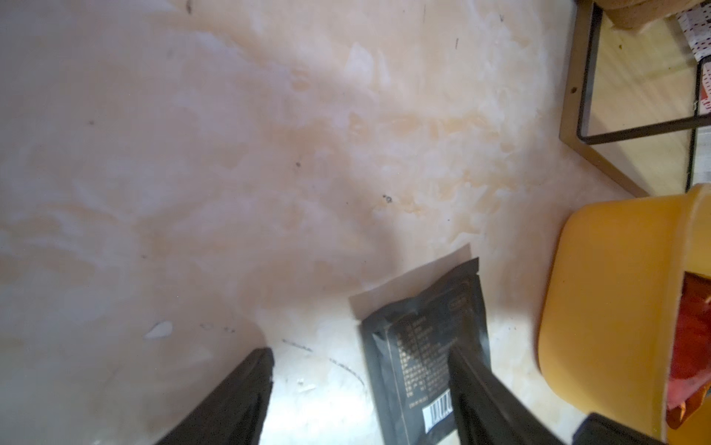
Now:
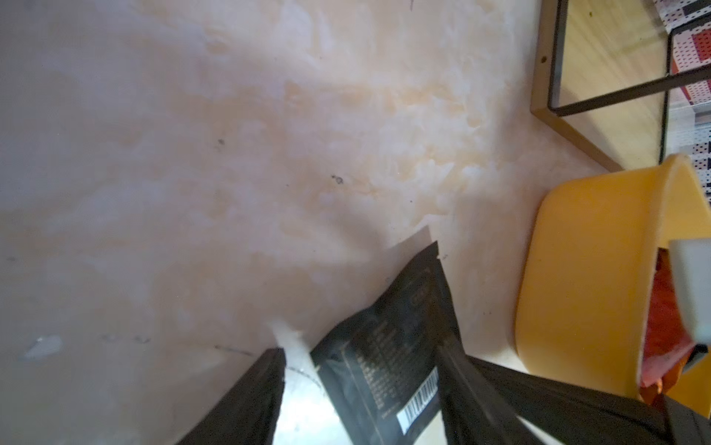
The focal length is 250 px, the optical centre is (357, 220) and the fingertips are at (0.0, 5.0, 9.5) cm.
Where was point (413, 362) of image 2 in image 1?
[442, 363]
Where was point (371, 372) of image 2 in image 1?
[406, 358]
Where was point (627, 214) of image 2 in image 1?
[652, 241]
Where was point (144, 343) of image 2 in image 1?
[230, 333]
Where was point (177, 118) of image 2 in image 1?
[266, 145]
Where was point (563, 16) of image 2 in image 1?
[594, 49]
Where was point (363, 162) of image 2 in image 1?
[410, 184]
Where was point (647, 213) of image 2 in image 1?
[672, 240]
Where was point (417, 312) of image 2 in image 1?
[453, 317]
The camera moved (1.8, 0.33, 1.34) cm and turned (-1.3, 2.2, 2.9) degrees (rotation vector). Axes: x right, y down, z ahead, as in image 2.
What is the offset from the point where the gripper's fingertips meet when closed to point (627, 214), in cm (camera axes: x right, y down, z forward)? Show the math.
In image 1: (652, 241)
Lens distortion: small
Corrected for the turn = (652, 241) rotated by (1.3, -2.2, -2.9) degrees = (630, 220)
Disparity in y = 220 - 214 = 6 px, too small to triangulate
Depth by eye: about 13.3 cm
Right of the camera = (x - centre x) * depth / focal length = (627 - 357) * 13.3 / 250 = 14.4 cm
Down from the camera = (y - centre y) * depth / focal length = (214 - 220) * 13.3 / 250 = -0.3 cm
Offset = (right, down, depth) - fingertips = (14.4, -0.3, 13.3) - (0.0, 5.0, 9.5) = (14.4, -5.3, 3.8) cm
Would the fingertips close on that exact spot? no
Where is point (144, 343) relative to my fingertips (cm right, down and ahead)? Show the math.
In image 1: (230, 333)
Lens distortion: small
Corrected for the turn = (230, 333) rotated by (1.3, -2.2, -2.9) degrees = (225, 335)
Disparity in x = 225 - 144 = 81 px
Pixels from centre = 225 - 357 = -132 px
Depth = (focal length * move right - pixels from centre * move ahead) / disparity = (250 * 1.8 - (-132) * 1.34) / 81 = (450 - (-176.88)) / 81 = 626.88 / 81 = 7.7 cm
Right of the camera: about -6.6 cm
Down from the camera: about 3.6 cm
Offset = (right, down, depth) - fingertips = (-6.6, 3.6, 7.7) - (0.0, 5.0, 9.5) = (-6.6, -1.4, -1.8) cm
Would the fingertips close on that exact spot? no
